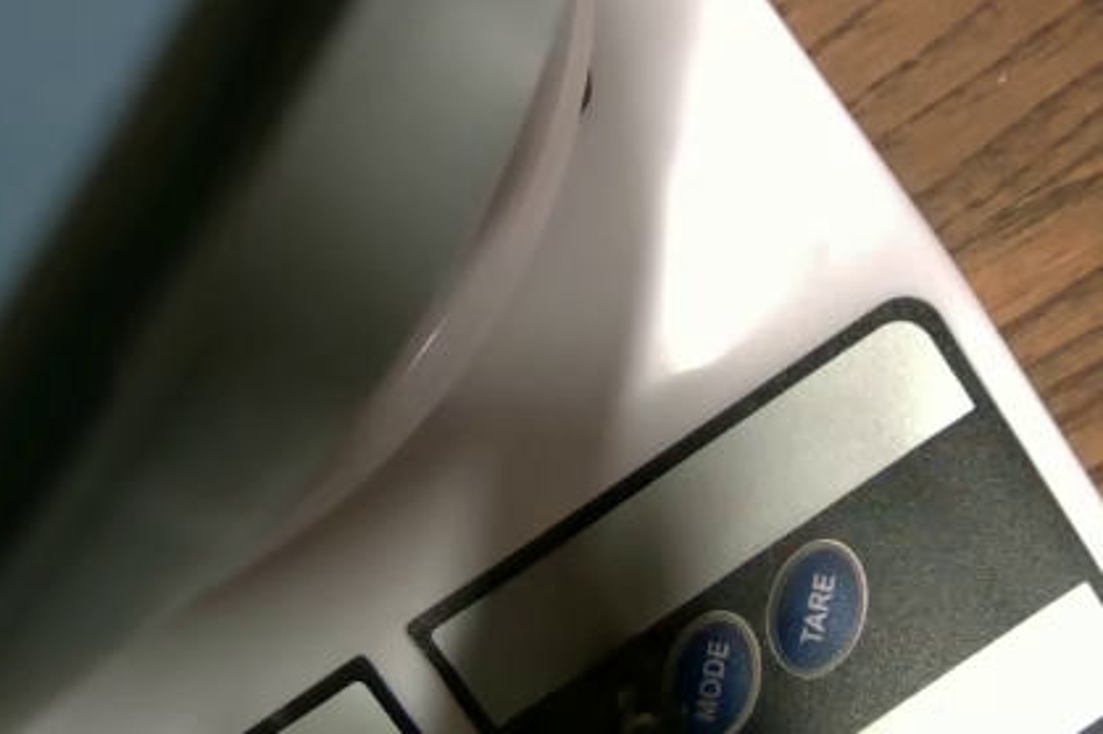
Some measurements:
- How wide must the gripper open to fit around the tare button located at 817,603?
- about 11 mm
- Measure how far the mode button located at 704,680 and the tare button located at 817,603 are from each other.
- about 15 mm
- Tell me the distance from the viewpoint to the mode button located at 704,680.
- about 97 mm
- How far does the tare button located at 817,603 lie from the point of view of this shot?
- about 96 mm
